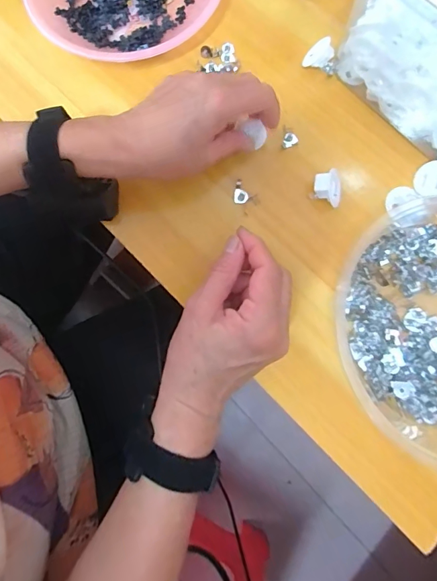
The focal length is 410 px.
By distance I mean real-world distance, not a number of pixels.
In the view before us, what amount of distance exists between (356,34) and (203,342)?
10.25 inches

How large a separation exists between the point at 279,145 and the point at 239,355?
0.186m

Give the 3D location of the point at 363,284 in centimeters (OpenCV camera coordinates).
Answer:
(11.7, -1.3, 35.3)

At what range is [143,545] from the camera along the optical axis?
12.03 inches

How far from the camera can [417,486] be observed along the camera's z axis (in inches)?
14.61

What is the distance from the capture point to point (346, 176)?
1.197 ft

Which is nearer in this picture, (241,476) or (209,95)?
(209,95)

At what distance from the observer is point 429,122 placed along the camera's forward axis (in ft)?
1.064

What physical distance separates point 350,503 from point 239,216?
2.258 feet

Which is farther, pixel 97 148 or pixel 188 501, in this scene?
pixel 188 501

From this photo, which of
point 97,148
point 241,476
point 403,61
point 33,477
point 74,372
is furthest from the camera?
point 241,476

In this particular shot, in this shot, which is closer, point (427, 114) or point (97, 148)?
point (97, 148)

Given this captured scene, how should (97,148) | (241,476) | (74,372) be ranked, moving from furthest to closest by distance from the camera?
(241,476), (74,372), (97,148)

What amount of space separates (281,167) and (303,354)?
0.517ft

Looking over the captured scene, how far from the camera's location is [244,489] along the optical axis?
0.879m

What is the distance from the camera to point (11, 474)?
0.315 metres

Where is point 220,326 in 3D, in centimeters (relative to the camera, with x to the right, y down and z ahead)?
(0.1, 1.7, 29.9)

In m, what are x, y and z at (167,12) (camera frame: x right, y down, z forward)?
(-0.049, -0.276, 0.343)

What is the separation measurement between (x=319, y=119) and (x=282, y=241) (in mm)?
121

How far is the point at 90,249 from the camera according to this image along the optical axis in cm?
51.4

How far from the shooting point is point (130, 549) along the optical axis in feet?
1.006

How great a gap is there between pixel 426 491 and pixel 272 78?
352mm

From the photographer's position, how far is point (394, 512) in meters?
0.368
